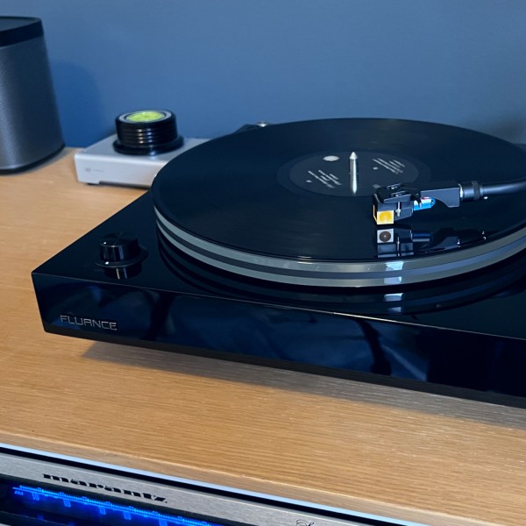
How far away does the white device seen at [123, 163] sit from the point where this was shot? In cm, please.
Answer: 99.9 centimeters
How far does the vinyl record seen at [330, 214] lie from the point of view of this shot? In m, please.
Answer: 0.717 meters
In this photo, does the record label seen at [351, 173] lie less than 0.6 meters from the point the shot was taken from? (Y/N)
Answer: N
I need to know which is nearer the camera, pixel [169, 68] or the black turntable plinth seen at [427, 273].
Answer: the black turntable plinth seen at [427, 273]
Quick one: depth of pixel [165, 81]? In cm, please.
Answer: 112.5 centimeters
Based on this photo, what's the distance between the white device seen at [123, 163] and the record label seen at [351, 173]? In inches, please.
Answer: 12.6 inches
